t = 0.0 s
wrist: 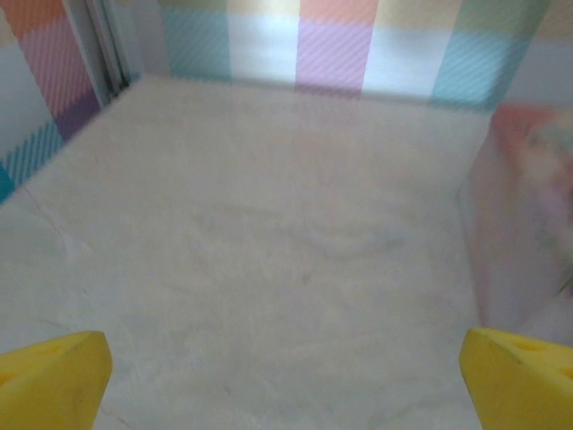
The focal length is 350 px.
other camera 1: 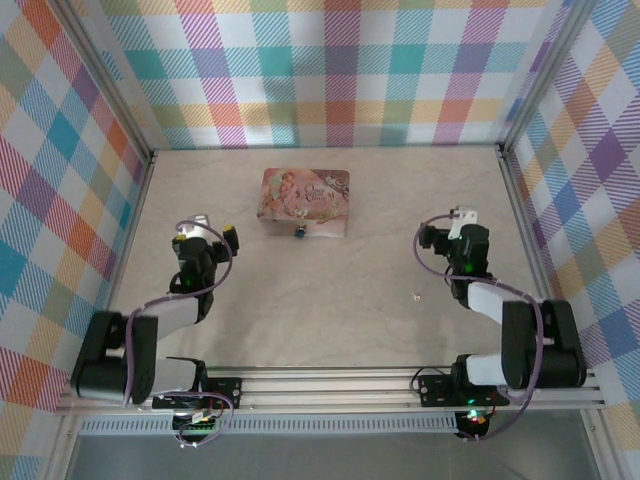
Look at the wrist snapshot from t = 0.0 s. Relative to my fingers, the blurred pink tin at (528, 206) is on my right.
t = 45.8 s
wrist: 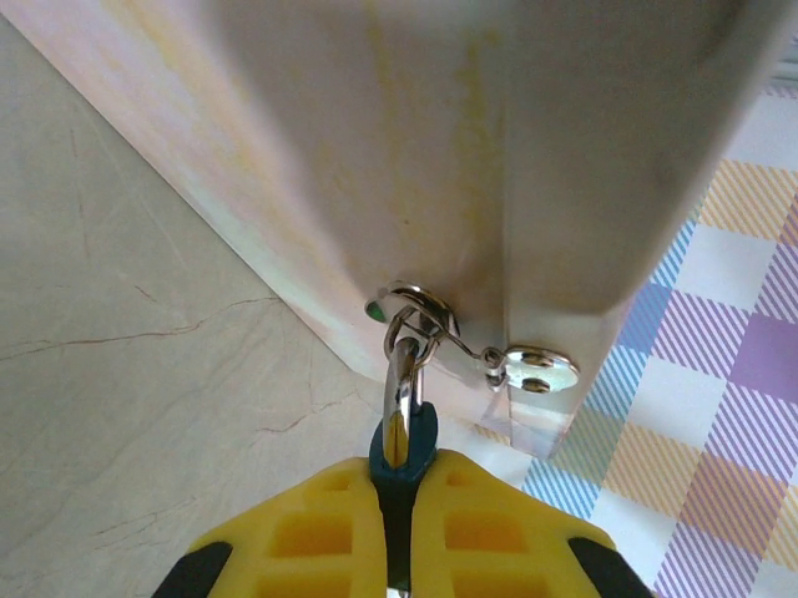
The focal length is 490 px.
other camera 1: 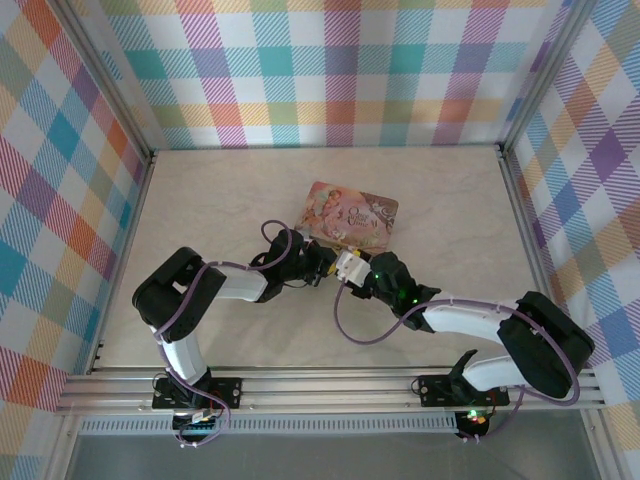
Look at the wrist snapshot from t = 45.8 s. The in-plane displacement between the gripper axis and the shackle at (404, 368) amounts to 0.0 in to the right and 1.1 in up.
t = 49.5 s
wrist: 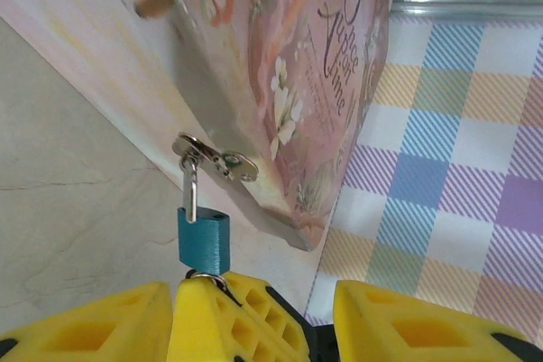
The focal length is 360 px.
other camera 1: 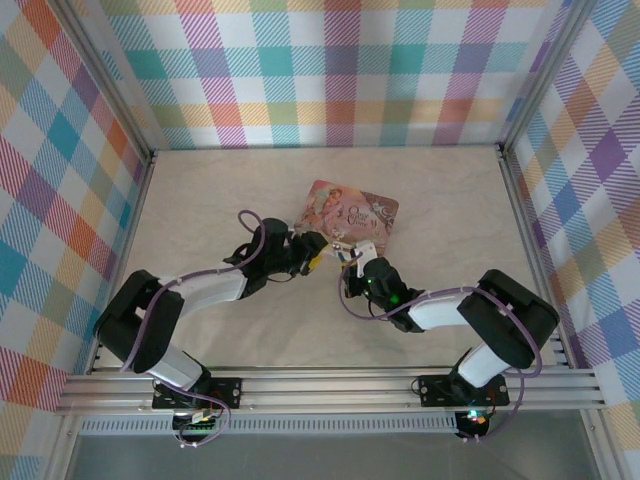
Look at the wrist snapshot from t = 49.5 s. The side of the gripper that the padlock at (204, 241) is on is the left.
